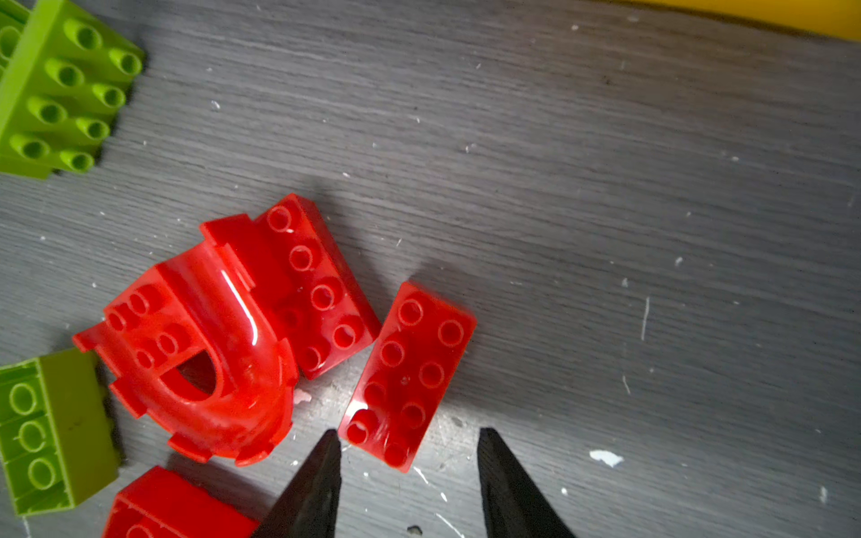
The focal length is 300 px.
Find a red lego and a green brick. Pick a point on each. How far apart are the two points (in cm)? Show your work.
Red lego: pixel (426, 335), depth: about 11.4 cm
Green brick: pixel (70, 66), depth: about 12.0 cm
Gap across the image: about 17.2 cm
Depth gap = 12.0 - 11.4 = 0.6 cm
Distance = sqrt(gap across the image^2 + depth gap^2) = sqrt(17.2^2 + 0.6^2) = 17.2 cm
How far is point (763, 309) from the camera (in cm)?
11.4
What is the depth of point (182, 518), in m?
0.13
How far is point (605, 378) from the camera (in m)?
0.12
